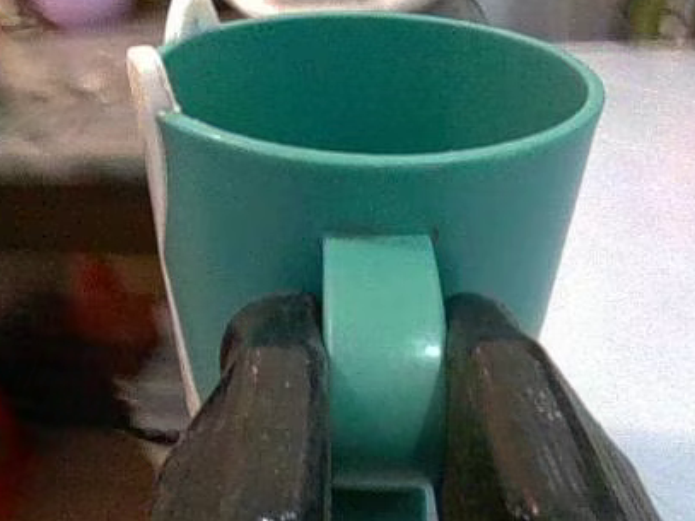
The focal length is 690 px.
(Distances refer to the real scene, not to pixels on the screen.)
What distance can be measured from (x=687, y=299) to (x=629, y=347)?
0.050 meters

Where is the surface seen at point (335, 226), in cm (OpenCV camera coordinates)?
(-0.2, -0.4, 9.2)

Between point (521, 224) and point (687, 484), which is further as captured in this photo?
point (687, 484)

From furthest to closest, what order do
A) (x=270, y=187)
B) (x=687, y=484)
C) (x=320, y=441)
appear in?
(x=687, y=484)
(x=270, y=187)
(x=320, y=441)

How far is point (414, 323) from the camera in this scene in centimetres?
8.2

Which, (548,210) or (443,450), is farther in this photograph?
(548,210)

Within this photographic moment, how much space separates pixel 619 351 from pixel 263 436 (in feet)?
0.754

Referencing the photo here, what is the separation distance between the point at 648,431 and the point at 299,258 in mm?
172

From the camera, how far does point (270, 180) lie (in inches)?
3.58

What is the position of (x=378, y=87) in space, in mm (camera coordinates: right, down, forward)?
(7, -40, 167)

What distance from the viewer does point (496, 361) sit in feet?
0.237

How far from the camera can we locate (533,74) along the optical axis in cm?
14.6

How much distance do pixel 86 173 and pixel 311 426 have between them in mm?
484

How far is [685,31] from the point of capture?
0.754m

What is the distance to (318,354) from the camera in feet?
0.248

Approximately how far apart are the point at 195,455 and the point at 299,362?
0.60 inches

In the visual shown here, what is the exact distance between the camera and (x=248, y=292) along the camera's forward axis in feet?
0.344

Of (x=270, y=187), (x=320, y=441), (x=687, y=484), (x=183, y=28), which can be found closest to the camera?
(x=320, y=441)

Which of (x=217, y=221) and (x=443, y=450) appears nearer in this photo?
(x=443, y=450)

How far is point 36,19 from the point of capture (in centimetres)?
103.8

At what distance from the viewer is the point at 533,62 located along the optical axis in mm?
145

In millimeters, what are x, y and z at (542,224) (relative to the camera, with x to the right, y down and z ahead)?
(30, -5, 107)
